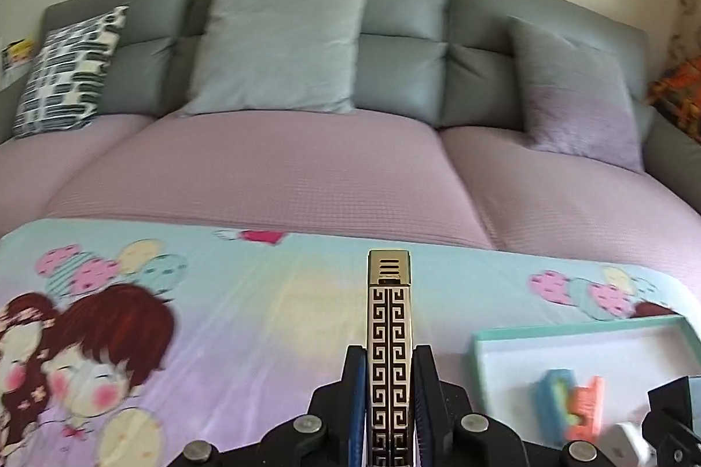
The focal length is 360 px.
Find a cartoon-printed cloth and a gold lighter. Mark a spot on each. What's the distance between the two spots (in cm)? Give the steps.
Cartoon-printed cloth: pixel (98, 346), depth ≈ 23.2 cm
Gold lighter: pixel (391, 417), depth ≈ 10.3 cm
Gap across the image ≈ 25.5 cm
Depth gap = 23.2 - 10.3 = 12.9 cm
Distance = √(gap across the image² + depth gap²) = √(25.5² + 12.9²) = 28.6 cm
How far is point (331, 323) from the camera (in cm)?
30.2
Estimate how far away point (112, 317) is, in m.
0.26
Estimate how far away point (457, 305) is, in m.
0.34
